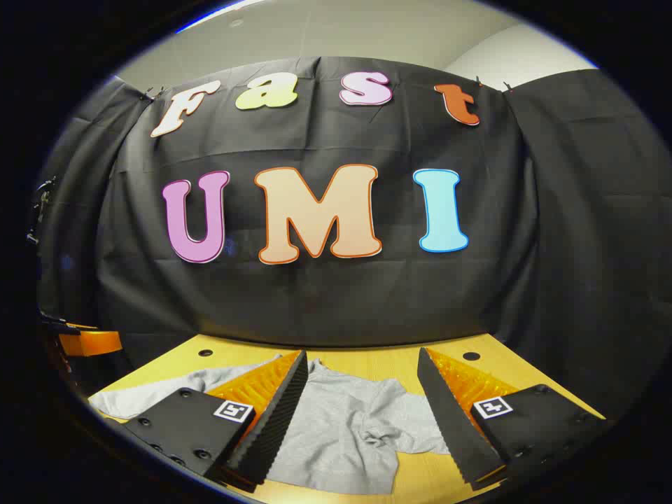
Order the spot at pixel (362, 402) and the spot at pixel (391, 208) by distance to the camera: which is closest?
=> The nearer one is the spot at pixel (362, 402).
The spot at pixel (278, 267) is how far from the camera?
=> I'd estimate 0.678 m.
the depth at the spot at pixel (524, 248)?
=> Around 0.647 m.
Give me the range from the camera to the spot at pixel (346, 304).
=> The spot at pixel (346, 304) sits about 0.672 m away.
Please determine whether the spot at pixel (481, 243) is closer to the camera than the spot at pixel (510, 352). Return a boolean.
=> false
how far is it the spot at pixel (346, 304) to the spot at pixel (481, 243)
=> Roughly 0.520 m.
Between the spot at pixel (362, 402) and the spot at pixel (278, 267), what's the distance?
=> That's roughly 0.487 m.
